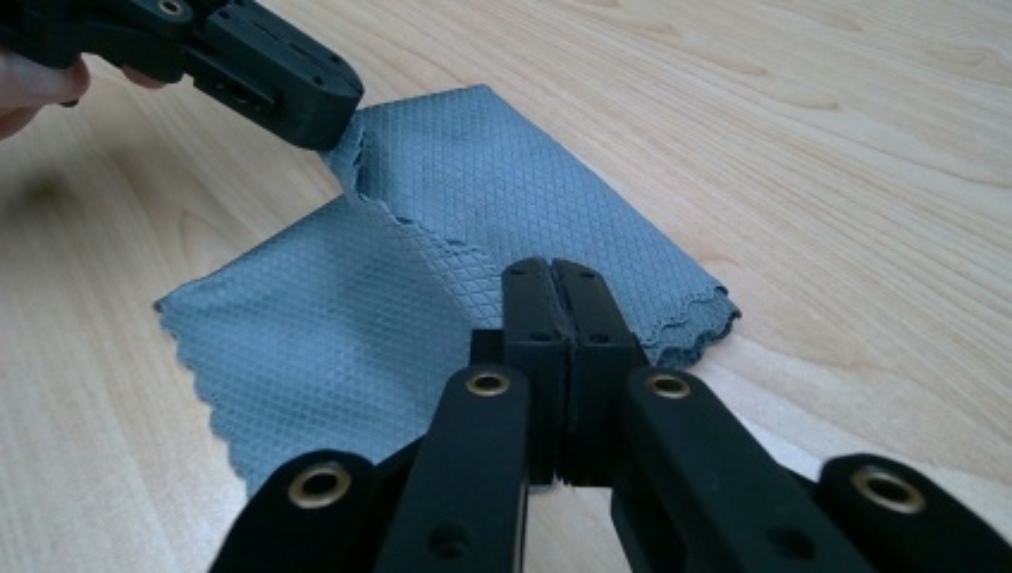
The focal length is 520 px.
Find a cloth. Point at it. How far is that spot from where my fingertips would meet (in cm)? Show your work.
Where the fingertips would meet: at (546, 316), depth ≈ 11.2 cm
Cloth: at (321, 330), depth ≈ 16.4 cm
Forward = object depth - fingertip depth = 16.4 - 11.2 = 5.2 cm
Right of the fingertips ≈ -6.7 cm
Down from the fingertips ≈ 0.8 cm
Straight-line distance = √(forward² + right² + down²) = √(5.2² + (-6.7)² + 0.8²) = 8.5 cm
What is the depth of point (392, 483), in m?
0.06
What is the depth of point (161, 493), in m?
0.14
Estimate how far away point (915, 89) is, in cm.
21.3
